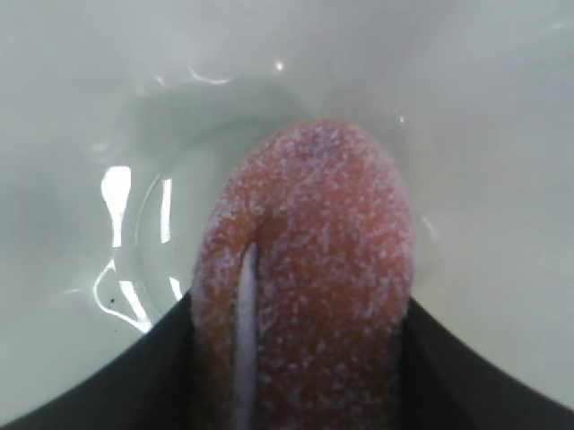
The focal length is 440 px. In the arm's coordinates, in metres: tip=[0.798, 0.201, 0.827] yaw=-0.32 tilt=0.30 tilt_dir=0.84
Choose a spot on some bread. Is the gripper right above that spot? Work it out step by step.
Bread: at (314, 260)
Going straight down, the gripper lands at: (296, 316)
Offset right in the picture: about 0.000 m
Offset up in the picture: about 0.021 m
Picture right, in the arm's axes = (cos(yaw), sin(yaw)) = (cos(-0.32), sin(-0.32)) = (0.949, -0.315)
Picture up, in the arm's axes = (-sin(yaw), cos(yaw)) = (0.315, 0.949)
Move = offset right * picture right + offset up * picture up = 0.000 * (0.949, -0.315) + 0.021 * (0.315, 0.949) = (0.007, 0.020) m
Target = tip + move = (0.798, 0.201) + (0.007, 0.020) = (0.805, 0.221) m
Length of the move = sqrt(0.007^2 + 0.020^2) = 0.021 m
Lined up (within 0.02 m)? 0.021 >= 0.02, so no
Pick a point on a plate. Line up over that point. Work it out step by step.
Plate: at (108, 107)
Going straight down, the gripper lands at: (296, 316)
Offset right in the picture: about -0.054 m
Offset up in the picture: about 0.057 m
Picture right, in the arm's axes = (cos(yaw), sin(yaw)) = (cos(-0.32), sin(-0.32)) = (0.949, -0.315)
Picture up, in the arm's axes = (-sin(yaw), cos(yaw)) = (0.315, 0.949)
Move = offset right * picture right + offset up * picture up = -0.054 * (0.949, -0.315) + 0.057 * (0.315, 0.949) = (-0.033, 0.071) m
Target = tip + move = (0.798, 0.201) + (-0.033, 0.071) = (0.765, 0.272) m
Length of the move = sqrt((-0.033)^2 + 0.071^2) = 0.078 m
Lined up before moving (within 0.02 m)? 0.078 >= 0.02, so no
